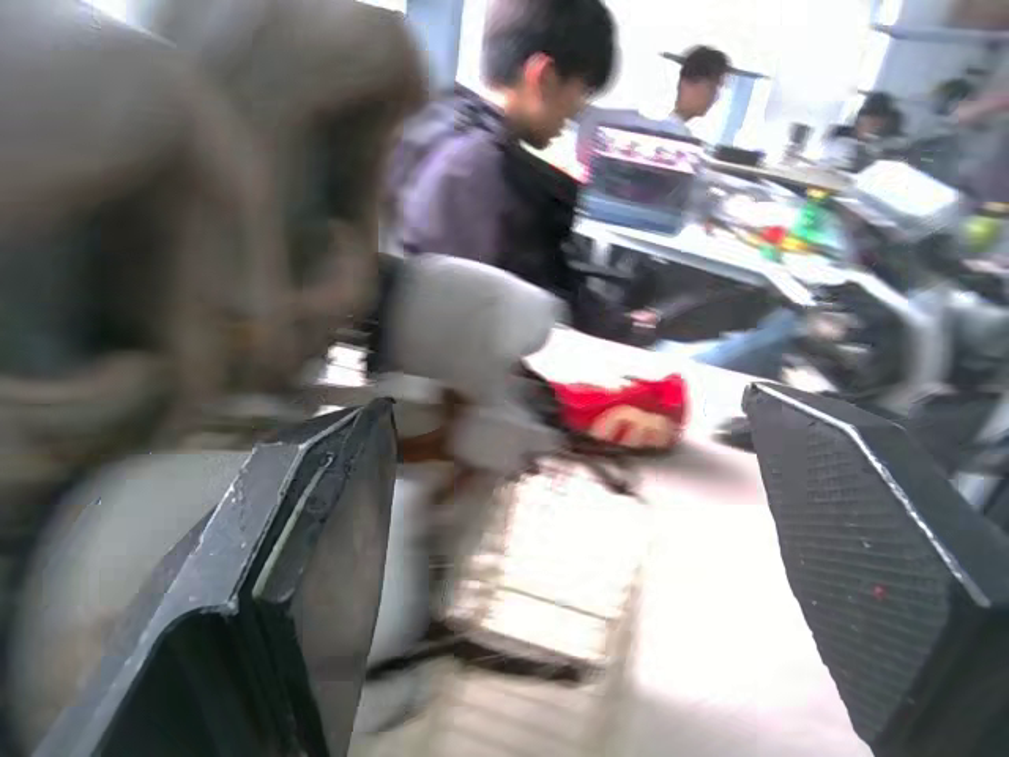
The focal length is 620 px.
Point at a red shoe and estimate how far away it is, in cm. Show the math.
Pixel: (639, 417)
Opposite edges: (619, 388), (624, 446)
Apparent size = sqrt((624 - 619)^2 + (446 - 388)^2) = 58 px
Physical size: about 4.7 cm
Distance from the camera = focal length * physical size / apparent size = 620 * 4.7 / 58 = 50.2 cm
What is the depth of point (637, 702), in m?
0.314
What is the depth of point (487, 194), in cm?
97.3
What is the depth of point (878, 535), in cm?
6.7
